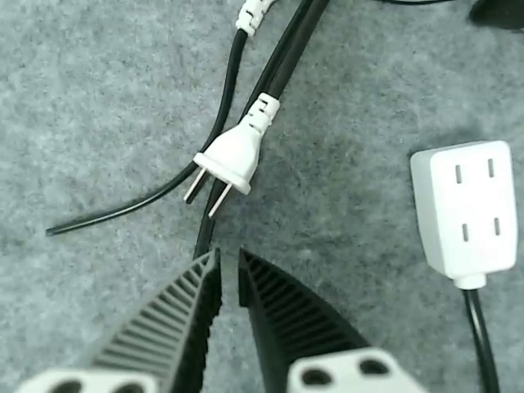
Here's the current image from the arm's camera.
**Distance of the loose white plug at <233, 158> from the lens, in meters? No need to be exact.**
0.12 m

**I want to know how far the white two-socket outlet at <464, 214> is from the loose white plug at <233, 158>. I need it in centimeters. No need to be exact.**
8 cm

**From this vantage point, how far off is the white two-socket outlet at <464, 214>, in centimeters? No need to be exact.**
12 cm

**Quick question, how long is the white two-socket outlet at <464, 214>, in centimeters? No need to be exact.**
4 cm

